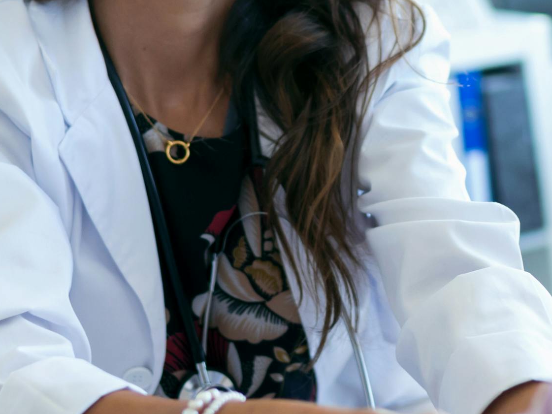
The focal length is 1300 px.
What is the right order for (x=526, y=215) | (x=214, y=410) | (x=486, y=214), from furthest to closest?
1. (x=526, y=215)
2. (x=486, y=214)
3. (x=214, y=410)

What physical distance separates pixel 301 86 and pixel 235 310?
9.8 inches

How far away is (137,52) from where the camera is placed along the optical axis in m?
1.46

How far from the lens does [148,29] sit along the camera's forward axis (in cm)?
146

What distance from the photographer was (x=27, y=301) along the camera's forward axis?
3.93ft

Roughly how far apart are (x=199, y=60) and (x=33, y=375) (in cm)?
48

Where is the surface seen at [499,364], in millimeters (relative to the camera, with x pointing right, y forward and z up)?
(191, 1113, -134)

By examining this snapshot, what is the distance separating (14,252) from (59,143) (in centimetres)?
15

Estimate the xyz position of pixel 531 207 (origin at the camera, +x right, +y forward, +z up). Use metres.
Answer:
(0.51, 2.55, 0.00)

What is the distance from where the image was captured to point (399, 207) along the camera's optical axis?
51.8 inches

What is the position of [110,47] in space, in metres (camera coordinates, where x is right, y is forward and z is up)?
(-0.18, 1.45, 0.18)

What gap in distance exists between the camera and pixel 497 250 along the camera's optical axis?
1.25m

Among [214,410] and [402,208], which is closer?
[214,410]

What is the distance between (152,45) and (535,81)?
4.00ft

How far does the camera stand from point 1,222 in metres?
1.25

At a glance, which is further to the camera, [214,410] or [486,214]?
[486,214]

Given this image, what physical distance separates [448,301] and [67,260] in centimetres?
36

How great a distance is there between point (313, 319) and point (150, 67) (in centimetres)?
34

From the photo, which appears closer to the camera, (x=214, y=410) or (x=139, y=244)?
(x=214, y=410)

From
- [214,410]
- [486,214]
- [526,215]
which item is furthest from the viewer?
[526,215]

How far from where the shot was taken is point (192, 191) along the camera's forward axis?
139cm

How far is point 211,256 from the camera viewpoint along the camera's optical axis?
1.38 meters

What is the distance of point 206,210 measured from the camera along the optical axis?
4.56 ft
